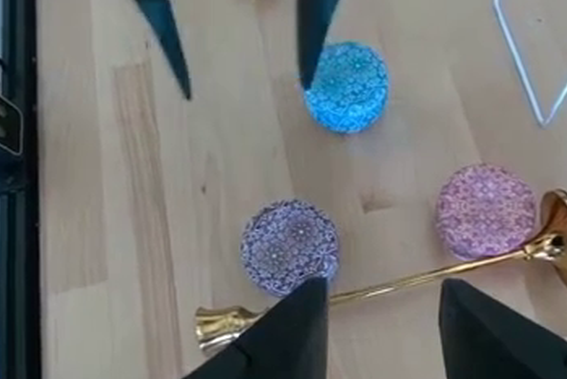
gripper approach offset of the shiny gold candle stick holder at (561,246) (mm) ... 198
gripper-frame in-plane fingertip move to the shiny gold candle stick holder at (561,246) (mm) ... right: 124; down: 77
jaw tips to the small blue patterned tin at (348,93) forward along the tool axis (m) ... 0.281
